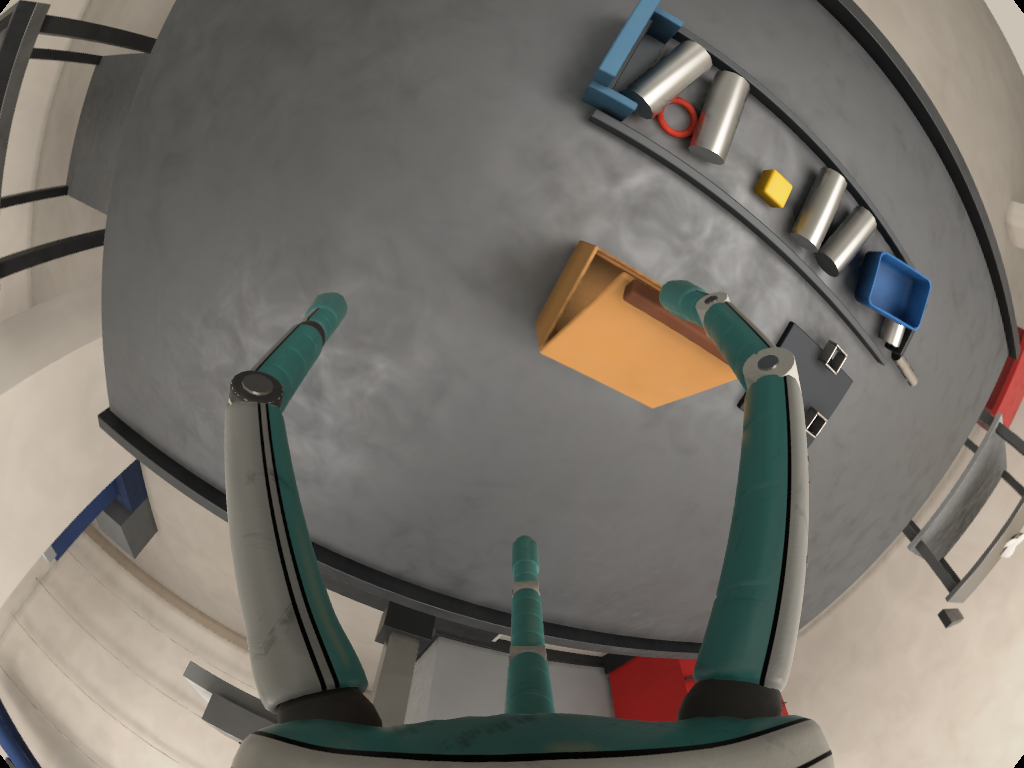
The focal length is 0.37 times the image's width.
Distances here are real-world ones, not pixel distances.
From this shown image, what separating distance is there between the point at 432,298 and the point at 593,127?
0.725 ft

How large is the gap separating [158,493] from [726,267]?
9.389ft

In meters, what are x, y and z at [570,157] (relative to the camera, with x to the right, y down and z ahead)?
(0.052, -0.201, 0.295)

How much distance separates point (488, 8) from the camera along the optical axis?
0.752 feet

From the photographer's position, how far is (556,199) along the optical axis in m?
0.312

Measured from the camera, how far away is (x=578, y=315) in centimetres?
22.4

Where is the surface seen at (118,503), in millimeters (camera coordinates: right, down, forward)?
(-2539, 771, 1420)

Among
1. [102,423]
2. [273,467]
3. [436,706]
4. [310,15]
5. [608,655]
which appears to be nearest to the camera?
[273,467]

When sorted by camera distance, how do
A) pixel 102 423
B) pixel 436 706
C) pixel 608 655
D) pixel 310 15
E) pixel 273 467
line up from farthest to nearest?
pixel 608 655
pixel 436 706
pixel 102 423
pixel 310 15
pixel 273 467

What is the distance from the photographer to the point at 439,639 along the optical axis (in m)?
1.780

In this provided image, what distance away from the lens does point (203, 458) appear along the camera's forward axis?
452 millimetres

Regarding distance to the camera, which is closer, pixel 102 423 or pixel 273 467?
pixel 273 467

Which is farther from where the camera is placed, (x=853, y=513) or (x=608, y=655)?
(x=608, y=655)

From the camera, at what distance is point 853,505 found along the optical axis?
47.7 centimetres

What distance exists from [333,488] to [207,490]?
0.851 ft

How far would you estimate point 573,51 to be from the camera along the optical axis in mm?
249

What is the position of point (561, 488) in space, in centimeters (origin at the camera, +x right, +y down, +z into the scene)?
(6.0, 12.6, 44.5)

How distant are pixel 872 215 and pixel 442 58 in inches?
18.71

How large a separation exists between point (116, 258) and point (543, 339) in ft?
2.035

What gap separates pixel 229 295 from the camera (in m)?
0.348

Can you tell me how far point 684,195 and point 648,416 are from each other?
235 mm

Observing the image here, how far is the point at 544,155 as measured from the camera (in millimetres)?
295

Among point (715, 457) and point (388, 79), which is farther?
point (715, 457)
